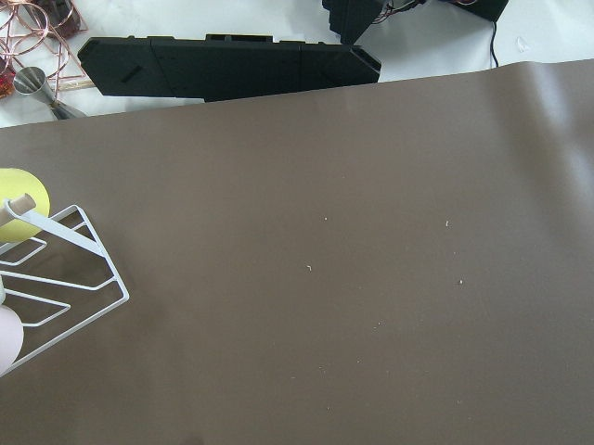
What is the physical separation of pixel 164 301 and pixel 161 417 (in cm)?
12.3

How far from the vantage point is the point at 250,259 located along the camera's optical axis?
508mm

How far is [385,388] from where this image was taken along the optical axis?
0.473m

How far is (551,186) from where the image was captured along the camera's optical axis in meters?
0.541

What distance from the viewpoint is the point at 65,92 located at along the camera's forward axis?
67.3cm

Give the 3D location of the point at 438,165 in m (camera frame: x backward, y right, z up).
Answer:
(-0.545, 0.178, 0.075)

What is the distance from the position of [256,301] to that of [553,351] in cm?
34.2

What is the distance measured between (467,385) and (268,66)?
1.481ft

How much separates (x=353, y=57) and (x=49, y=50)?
491 mm

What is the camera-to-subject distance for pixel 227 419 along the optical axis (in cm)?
46.1

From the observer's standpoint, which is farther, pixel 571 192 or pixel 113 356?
pixel 571 192

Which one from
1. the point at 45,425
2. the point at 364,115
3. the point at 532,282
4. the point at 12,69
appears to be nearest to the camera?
the point at 45,425

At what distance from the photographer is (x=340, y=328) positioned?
489mm

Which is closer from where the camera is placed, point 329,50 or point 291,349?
point 291,349

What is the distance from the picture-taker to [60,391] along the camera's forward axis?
1.524 feet

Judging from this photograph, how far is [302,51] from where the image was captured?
0.531m

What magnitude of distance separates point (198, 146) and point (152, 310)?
0.682ft

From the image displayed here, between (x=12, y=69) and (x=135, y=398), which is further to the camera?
(x=12, y=69)

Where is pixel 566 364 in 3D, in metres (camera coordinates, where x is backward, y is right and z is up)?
(-0.484, 0.303, -0.158)

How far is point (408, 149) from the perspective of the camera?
0.550 meters

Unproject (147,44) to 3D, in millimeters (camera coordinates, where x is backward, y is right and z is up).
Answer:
(-528, -184, 222)

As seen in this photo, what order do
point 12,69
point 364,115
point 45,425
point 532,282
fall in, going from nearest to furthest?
point 45,425
point 532,282
point 364,115
point 12,69

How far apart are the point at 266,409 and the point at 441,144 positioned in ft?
1.256
